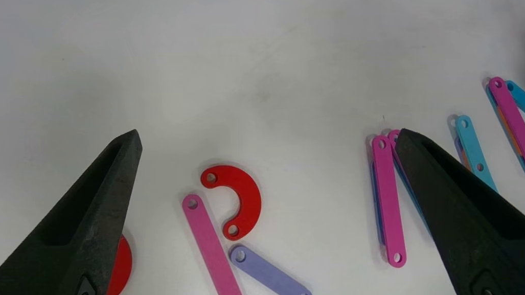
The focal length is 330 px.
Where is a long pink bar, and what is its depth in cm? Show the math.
Location: (381, 146)
Opposite edges: (379, 135), (397, 266)
Span in pixels = √((397 − 379)² + (266 − 135)²) = 132 px
True span ≈ 13.0 cm
Depth = focal length × true span ÷ span in pixels = 330 × 13.0 ÷ 132 = 32.5 cm
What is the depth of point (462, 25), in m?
0.395
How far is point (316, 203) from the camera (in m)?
0.319
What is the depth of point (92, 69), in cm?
29.3
